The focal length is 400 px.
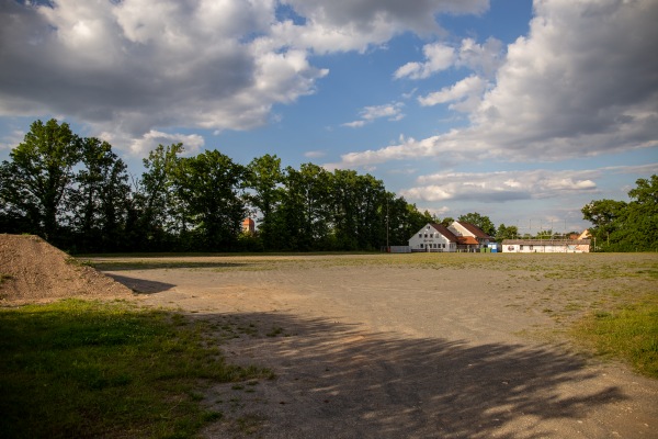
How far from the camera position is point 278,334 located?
909cm

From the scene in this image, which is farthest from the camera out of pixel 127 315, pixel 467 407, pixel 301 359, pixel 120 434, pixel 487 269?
pixel 487 269

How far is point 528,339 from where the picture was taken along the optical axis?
8633 mm

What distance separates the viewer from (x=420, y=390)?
570cm

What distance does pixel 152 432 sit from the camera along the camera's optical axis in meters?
4.23

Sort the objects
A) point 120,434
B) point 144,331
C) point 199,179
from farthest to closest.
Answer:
1. point 199,179
2. point 144,331
3. point 120,434

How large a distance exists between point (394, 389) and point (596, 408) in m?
2.53

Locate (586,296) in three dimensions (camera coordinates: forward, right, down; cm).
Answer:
(1447, 925, 278)

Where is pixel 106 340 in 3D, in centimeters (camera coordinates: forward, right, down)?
(759, -419, 228)

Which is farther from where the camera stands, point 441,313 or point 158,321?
point 441,313

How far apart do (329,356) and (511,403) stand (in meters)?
3.23

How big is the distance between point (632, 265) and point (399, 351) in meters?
34.1

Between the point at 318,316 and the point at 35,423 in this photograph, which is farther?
the point at 318,316

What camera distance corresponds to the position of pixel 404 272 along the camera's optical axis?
2678 centimetres

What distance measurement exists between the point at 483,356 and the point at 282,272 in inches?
774

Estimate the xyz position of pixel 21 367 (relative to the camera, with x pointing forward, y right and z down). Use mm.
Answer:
(6055, -4628, 2219)

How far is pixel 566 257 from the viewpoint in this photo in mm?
55125

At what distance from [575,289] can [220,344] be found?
1511 centimetres

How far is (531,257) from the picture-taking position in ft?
186

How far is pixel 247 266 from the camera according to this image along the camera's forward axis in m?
32.3

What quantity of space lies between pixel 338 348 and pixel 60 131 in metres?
54.5

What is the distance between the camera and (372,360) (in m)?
7.20

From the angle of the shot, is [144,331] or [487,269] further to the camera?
[487,269]
